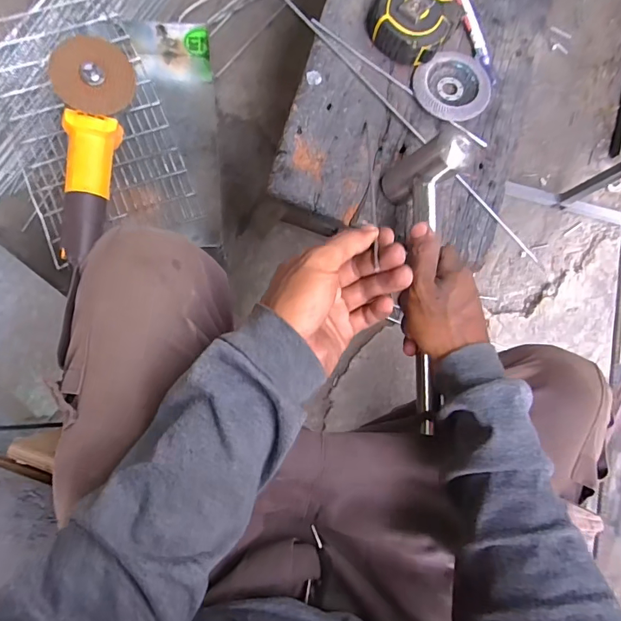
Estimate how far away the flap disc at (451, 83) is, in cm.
46.1
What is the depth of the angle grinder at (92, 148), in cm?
57.6
